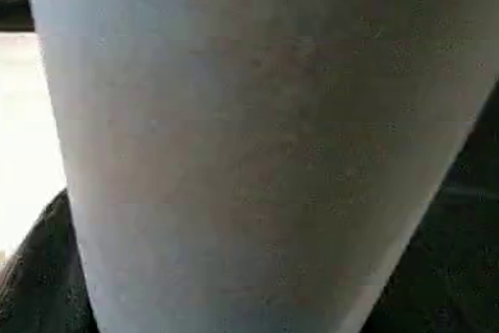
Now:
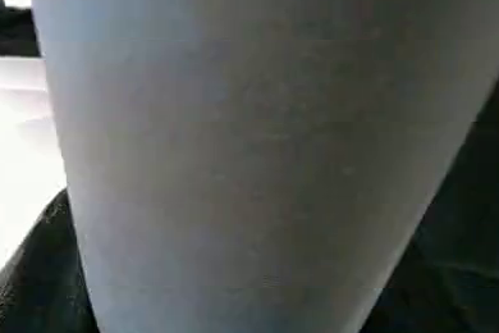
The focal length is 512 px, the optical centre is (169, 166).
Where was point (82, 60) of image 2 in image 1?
on the gripper
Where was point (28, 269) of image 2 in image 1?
on the gripper
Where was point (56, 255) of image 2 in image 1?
on the gripper
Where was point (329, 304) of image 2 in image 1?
on the gripper
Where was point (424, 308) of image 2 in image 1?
on the gripper
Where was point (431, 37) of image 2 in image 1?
on the gripper
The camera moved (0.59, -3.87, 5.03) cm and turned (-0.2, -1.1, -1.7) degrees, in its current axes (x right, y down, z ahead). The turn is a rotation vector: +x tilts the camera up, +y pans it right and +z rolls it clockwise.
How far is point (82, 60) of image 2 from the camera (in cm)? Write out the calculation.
Same point in image 1: it moves with the camera, so can't triangulate
Depth by eye ≈ 4.8 cm
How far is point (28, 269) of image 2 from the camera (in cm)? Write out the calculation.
Same point in image 1: it moves with the camera, so can't triangulate
Depth by eye ≈ 7.7 cm
